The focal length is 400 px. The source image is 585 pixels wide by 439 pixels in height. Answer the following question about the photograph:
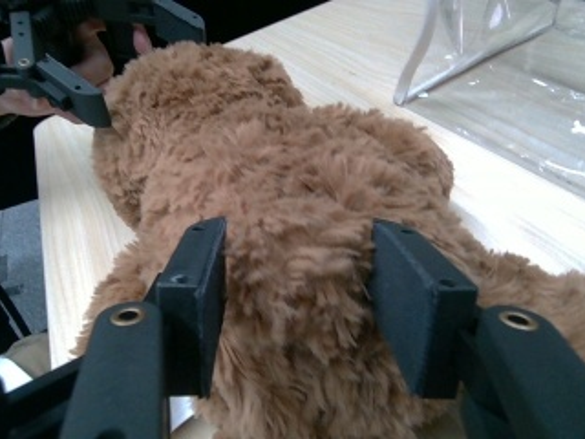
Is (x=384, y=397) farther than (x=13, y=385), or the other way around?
(x=13, y=385)

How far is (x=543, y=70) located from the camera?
0.369 m

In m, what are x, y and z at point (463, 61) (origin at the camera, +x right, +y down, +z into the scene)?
(0.162, -0.151, 0.391)

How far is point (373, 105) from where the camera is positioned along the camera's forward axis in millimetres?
380

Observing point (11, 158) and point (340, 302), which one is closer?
point (340, 302)

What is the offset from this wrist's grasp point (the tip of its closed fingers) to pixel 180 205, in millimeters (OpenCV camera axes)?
(-39, -11, 26)

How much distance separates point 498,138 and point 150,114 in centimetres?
25.5

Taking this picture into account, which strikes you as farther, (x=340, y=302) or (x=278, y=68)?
(x=278, y=68)

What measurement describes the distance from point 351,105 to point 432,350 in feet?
1.115

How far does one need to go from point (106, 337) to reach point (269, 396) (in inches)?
1.98

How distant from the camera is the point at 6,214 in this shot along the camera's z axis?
61.68 inches

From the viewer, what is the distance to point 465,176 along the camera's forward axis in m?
0.292

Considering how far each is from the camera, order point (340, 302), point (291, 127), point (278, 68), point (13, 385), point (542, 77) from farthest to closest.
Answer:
point (542, 77) > point (13, 385) > point (278, 68) > point (291, 127) > point (340, 302)

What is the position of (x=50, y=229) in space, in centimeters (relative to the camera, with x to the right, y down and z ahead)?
(-21.2, 0.9, 33.0)

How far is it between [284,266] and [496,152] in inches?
10.36

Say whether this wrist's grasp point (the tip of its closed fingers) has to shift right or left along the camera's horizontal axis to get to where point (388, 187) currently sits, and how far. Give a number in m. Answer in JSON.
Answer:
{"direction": "right", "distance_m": 0.031}

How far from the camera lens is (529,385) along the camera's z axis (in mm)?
54

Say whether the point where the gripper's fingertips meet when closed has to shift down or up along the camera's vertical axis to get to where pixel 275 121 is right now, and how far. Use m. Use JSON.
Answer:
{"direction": "up", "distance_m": 0.050}

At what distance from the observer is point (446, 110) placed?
351 mm

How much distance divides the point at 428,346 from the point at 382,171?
0.068 meters

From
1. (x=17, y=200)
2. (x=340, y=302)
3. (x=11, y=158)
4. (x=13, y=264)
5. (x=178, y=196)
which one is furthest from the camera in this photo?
(x=13, y=264)

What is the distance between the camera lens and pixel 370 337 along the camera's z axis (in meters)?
0.101

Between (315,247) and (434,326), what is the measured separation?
3.3 cm

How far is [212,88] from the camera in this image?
199 millimetres

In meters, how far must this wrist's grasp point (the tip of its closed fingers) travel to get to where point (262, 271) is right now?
0.019

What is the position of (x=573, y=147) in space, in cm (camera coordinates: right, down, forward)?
(19.5, -5.0, 29.3)

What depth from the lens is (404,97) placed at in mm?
366
